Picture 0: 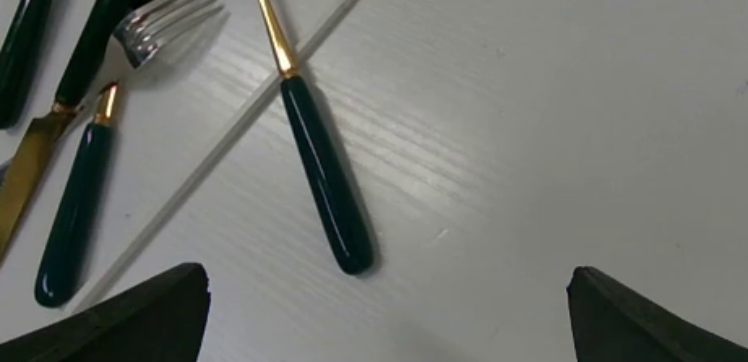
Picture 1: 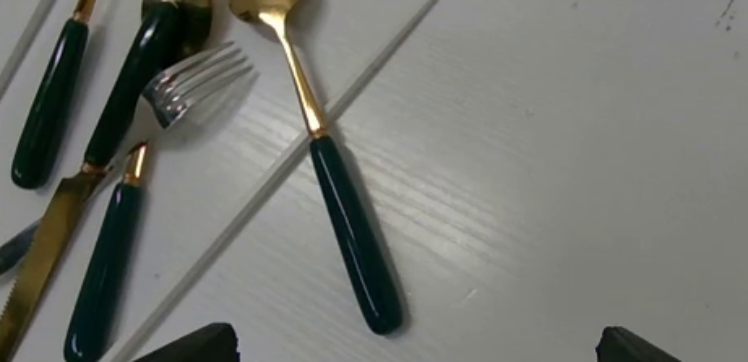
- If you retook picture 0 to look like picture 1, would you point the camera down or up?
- up
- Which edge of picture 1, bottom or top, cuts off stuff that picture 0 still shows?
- bottom
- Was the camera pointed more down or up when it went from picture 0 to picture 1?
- up
